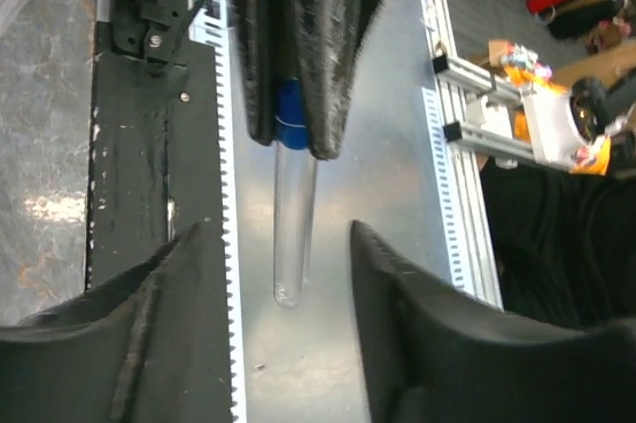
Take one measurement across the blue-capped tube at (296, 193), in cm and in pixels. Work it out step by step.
Physical size ≈ 1.1 cm
Edge pixels: (275, 193), (313, 194)
Size in the image = √((313 - 275)² + (194 - 193)²) = 38 px
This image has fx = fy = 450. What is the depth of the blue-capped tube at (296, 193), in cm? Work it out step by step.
Depth = focal length × physical size / size in the image = 450 × 1.1 / 38 = 13.0 cm
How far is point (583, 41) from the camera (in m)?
3.81
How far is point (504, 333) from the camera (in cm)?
6.2
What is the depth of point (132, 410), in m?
0.10
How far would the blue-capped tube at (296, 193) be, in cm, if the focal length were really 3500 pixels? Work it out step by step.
Depth = focal length × physical size / size in the image = 3500 × 1.1 / 38 = 101.3 cm
